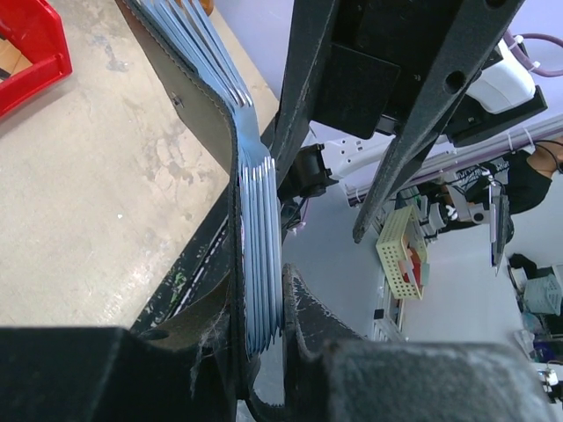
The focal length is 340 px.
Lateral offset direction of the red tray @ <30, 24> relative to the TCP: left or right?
left
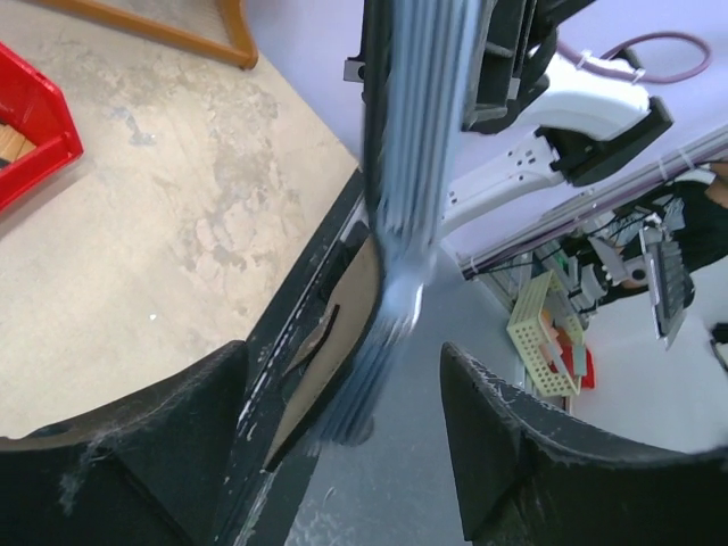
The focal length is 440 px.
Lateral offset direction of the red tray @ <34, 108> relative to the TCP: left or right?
left
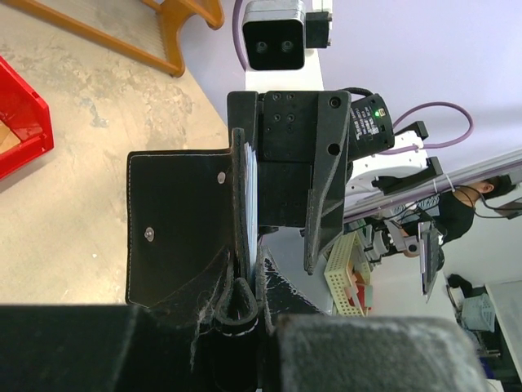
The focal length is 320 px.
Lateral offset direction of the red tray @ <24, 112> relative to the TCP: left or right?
left
